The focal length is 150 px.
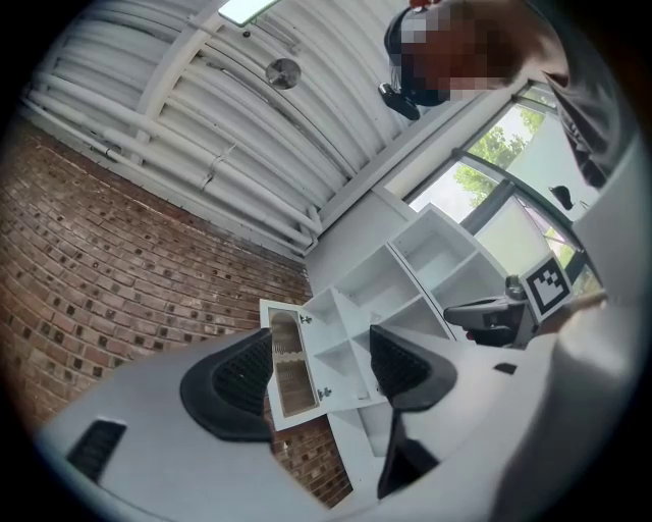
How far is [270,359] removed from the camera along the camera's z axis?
8.1 centimetres

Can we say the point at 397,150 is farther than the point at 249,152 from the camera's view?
Yes

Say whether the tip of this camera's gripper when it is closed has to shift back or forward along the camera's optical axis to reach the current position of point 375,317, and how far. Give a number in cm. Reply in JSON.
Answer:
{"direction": "forward", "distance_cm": 67.1}

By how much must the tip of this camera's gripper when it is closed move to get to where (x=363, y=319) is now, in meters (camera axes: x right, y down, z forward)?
(0.232, 0.344, 0.799)

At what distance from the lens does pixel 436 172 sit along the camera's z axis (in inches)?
52.55

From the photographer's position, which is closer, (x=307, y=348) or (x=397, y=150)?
(x=307, y=348)

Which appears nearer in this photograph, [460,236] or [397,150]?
[460,236]

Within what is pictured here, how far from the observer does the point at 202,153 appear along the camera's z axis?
0.666 metres

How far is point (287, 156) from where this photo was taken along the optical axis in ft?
3.920

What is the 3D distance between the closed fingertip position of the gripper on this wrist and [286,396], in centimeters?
73.5

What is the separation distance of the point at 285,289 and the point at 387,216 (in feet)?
3.394

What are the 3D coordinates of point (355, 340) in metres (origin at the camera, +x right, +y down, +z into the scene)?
(0.148, 0.414, 0.697)

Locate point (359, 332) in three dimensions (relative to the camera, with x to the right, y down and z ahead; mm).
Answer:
(161, 360, 671)

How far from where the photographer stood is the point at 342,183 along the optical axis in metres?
1.532

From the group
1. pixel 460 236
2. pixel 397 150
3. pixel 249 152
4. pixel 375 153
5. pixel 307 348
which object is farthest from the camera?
pixel 375 153

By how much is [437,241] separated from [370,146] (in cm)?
116.1

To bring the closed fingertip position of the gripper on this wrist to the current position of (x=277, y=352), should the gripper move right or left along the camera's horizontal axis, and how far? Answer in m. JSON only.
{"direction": "left", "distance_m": 0.241}

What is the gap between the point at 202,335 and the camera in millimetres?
547

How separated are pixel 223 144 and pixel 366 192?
4.489ft

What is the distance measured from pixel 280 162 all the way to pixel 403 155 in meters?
1.166

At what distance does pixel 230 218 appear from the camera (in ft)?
3.348

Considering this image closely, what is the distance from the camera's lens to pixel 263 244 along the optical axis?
4.440ft

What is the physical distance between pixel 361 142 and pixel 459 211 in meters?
1.153

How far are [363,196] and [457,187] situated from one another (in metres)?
1.019

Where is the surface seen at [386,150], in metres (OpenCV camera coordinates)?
(0.620, -1.072, 1.305)

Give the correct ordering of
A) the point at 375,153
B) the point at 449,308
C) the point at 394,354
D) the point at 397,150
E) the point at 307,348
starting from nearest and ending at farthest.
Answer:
the point at 394,354, the point at 449,308, the point at 307,348, the point at 397,150, the point at 375,153

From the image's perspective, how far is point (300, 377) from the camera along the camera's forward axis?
25.42 inches
